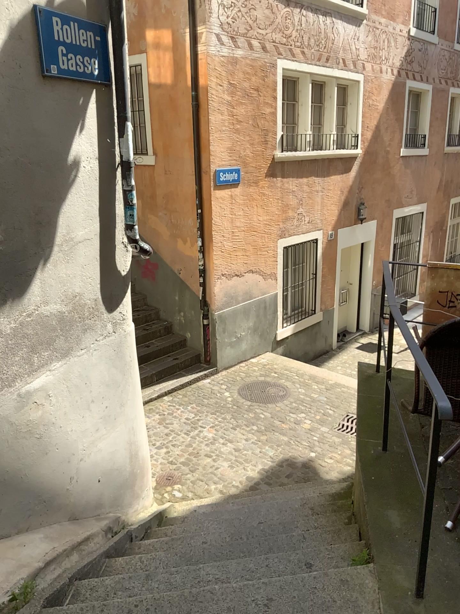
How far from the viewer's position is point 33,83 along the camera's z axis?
2.36 meters

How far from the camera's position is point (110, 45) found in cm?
276

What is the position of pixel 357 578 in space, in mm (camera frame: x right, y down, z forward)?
(541, 1170, 2193)

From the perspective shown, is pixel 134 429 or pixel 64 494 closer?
pixel 64 494

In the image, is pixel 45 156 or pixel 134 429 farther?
pixel 134 429

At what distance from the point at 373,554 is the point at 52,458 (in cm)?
175

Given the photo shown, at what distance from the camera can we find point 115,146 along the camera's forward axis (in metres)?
2.92

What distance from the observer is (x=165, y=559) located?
2738mm

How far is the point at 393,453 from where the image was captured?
302 centimetres

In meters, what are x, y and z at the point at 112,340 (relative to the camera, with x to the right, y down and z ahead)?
(-0.75, 0.22, 3.22)

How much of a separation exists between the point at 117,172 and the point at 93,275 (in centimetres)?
62

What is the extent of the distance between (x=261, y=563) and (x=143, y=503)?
1527 mm

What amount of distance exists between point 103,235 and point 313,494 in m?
2.64

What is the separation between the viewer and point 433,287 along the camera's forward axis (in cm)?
373

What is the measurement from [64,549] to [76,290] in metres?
1.36

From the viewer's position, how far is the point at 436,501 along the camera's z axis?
2549 millimetres

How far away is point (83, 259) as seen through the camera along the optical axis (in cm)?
286

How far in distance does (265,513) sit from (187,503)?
849 millimetres

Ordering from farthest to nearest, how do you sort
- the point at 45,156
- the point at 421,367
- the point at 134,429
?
the point at 134,429, the point at 421,367, the point at 45,156

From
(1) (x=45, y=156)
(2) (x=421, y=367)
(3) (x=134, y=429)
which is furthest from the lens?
(3) (x=134, y=429)

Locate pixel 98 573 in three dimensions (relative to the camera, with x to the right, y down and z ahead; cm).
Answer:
(-67, 136, 259)

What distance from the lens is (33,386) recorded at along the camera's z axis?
2641mm

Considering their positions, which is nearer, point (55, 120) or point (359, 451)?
point (55, 120)
